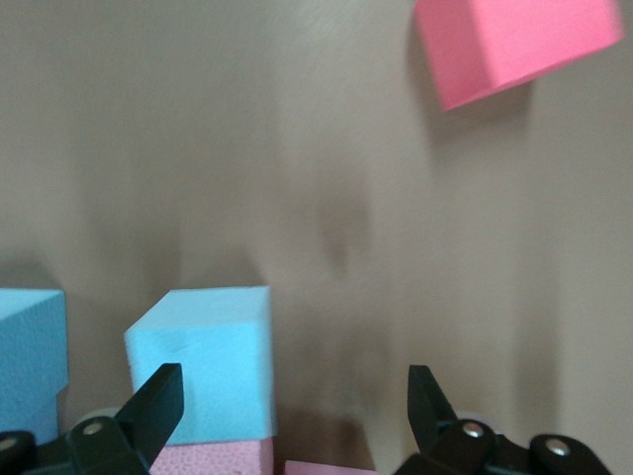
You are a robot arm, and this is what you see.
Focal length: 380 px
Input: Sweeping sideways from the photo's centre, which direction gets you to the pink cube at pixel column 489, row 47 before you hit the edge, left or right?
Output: Right
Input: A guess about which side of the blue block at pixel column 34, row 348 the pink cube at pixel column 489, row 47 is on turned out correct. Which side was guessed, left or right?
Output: Right
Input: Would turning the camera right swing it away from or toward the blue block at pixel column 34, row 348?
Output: Away from
